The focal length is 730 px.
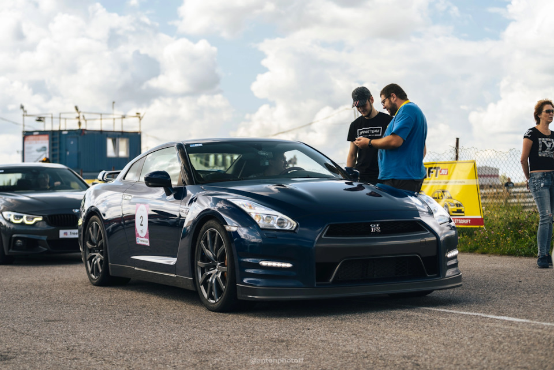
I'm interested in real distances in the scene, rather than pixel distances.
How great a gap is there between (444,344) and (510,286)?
275 centimetres

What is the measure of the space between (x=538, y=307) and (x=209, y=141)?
3170 mm

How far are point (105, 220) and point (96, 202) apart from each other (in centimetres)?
43

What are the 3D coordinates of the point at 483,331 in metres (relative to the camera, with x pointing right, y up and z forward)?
(1.23, -0.87, 4.34)

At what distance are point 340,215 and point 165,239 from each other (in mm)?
1736

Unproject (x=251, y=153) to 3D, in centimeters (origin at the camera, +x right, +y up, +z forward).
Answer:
(-23, 28, 646)

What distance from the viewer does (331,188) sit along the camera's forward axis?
573 centimetres

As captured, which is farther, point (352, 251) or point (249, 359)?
point (352, 251)

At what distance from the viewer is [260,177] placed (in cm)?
618

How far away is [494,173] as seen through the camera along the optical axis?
13758 mm

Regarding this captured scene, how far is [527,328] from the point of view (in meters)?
4.34

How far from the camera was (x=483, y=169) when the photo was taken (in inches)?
532

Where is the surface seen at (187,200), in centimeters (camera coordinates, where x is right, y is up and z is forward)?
(-73, -12, 596)

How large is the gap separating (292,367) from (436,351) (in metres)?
0.79

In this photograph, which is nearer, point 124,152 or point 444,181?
point 444,181

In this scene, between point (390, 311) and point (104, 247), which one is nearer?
point (390, 311)

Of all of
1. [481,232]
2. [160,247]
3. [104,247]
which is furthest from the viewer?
[481,232]

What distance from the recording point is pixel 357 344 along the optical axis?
4145 mm

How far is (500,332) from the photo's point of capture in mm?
4258

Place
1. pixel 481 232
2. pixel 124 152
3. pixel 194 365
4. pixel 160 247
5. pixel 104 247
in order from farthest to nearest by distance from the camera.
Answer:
pixel 124 152 → pixel 481 232 → pixel 104 247 → pixel 160 247 → pixel 194 365

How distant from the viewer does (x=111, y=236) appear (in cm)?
735

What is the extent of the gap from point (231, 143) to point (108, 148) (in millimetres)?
45877

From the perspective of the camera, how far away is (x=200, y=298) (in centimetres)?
574
